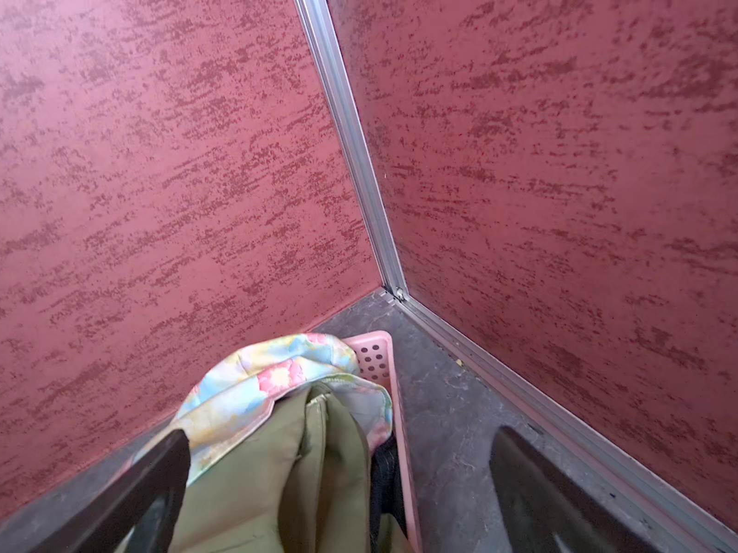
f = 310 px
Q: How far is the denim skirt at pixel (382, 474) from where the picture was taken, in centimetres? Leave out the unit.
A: 25.8
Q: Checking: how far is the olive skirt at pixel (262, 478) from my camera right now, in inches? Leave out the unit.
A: 7.9
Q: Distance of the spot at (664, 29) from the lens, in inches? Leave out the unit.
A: 7.0
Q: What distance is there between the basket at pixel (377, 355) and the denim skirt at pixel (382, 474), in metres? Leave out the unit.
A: 0.139
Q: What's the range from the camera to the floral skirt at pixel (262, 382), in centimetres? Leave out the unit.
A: 32.2
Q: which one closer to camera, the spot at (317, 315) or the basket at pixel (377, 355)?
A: basket at pixel (377, 355)
